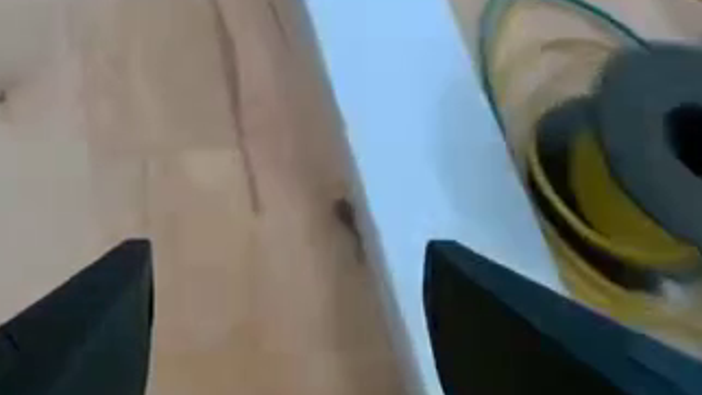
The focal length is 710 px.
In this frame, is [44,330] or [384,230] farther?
[384,230]

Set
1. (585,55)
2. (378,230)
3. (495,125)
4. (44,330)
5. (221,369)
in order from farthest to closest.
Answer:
(585,55), (495,125), (378,230), (221,369), (44,330)

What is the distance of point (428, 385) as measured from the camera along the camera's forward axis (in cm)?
19.0

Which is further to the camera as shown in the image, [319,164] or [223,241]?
[319,164]

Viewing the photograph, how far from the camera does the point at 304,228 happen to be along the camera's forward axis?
0.650ft

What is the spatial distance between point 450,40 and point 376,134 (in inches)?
1.98

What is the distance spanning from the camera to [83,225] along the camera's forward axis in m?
0.175

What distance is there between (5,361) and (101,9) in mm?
163

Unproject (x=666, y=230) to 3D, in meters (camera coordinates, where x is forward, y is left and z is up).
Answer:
(0.202, -0.081, -0.008)

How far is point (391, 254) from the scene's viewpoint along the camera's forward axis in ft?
0.660

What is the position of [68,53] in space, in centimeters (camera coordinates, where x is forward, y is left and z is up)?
(19.3, 8.2, 4.2)

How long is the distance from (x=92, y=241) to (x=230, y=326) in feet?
0.136

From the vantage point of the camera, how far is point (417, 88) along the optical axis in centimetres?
22.9

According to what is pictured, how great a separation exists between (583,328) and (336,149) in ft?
0.451

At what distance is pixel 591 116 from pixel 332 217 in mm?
77

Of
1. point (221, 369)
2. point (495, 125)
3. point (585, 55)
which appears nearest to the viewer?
point (221, 369)

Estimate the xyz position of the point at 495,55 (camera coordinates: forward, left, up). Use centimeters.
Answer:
(25.0, -4.8, 4.9)

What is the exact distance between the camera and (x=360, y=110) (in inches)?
8.59

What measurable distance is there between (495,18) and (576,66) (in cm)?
3.2

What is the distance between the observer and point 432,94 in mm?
229

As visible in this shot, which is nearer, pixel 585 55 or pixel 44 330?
pixel 44 330

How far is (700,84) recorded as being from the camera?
226 mm

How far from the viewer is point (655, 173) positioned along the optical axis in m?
0.206
